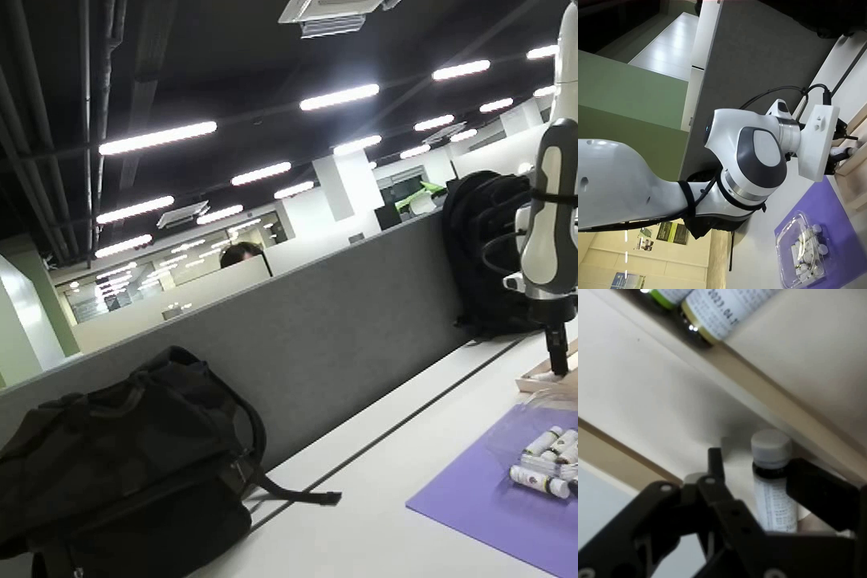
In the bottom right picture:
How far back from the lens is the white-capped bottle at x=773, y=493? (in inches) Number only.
6.3
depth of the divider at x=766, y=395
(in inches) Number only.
6.1
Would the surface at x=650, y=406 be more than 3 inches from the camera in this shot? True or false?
True
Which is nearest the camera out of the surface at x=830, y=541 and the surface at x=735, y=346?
surface at x=830, y=541
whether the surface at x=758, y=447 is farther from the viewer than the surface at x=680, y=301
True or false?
True
